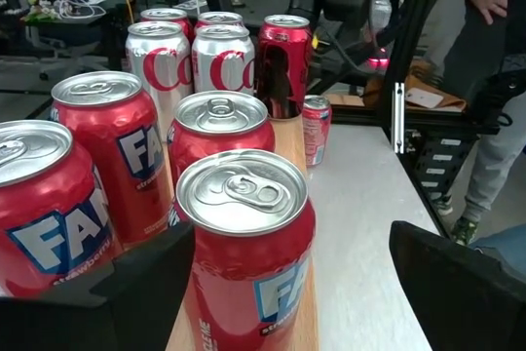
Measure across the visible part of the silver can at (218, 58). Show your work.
Physical span: about 6.2 cm
Edge pixels: (192, 58), (253, 60)
Span in pixels = sqrt((253 - 192)^2 + (60 - 58)^2) = 61 px
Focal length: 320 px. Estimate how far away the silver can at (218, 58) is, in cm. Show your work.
Depth = focal length * physical span / span in pixels = 320 * 6.2 / 61 = 32.5 cm
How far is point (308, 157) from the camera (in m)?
0.587
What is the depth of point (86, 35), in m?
2.891
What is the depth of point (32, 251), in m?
0.141
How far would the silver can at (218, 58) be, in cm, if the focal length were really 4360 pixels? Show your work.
Depth = focal length * physical span / span in pixels = 4360 * 6.2 / 61 = 443.1 cm
